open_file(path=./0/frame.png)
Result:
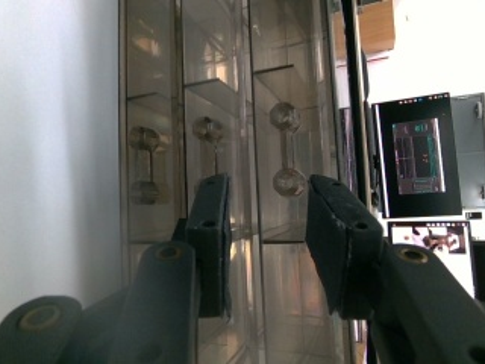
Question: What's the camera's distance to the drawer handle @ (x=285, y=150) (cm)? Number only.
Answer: 13.0

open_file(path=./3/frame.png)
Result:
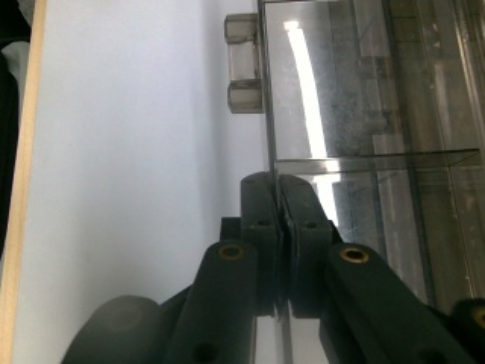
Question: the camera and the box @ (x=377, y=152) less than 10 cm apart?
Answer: No

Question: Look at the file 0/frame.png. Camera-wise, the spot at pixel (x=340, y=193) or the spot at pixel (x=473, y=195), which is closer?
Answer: spot at pixel (x=340, y=193)

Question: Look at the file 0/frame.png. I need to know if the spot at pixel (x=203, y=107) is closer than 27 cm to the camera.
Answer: Yes

